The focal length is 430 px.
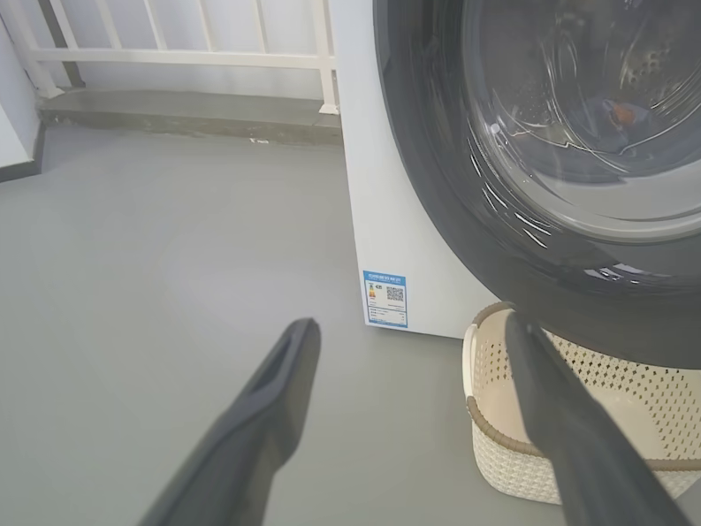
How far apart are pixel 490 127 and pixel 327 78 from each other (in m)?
1.02

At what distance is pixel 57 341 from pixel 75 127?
1138 millimetres

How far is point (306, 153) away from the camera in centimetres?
138.3

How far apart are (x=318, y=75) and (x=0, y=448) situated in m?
1.23

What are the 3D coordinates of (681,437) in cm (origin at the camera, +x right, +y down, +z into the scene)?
(40.3, 21.5, 45.6)

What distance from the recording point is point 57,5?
148.7cm

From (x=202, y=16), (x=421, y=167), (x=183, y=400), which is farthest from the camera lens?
(x=202, y=16)

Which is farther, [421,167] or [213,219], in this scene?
[213,219]

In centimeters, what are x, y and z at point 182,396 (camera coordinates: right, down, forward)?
(-24.6, 20.0, 68.4)

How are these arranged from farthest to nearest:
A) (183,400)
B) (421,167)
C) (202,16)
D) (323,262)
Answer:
(202,16) → (323,262) → (183,400) → (421,167)

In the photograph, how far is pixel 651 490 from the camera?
0.05m

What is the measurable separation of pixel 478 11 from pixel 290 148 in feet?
3.44

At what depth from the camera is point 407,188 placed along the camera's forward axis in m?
0.56

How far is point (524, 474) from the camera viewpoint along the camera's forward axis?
1.392 ft

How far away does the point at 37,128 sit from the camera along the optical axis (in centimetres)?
153.1

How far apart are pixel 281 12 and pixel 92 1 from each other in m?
0.62

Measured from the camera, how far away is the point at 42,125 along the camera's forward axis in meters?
1.67

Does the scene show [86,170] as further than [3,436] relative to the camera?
Yes

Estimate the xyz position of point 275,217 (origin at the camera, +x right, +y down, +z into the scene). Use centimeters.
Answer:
(-17.4, -10.7, 109.5)

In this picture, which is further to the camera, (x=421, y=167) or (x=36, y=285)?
(x=36, y=285)

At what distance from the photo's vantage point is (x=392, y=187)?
22.48 inches

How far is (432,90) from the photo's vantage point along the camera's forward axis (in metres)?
0.47

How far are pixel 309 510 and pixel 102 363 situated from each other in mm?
449
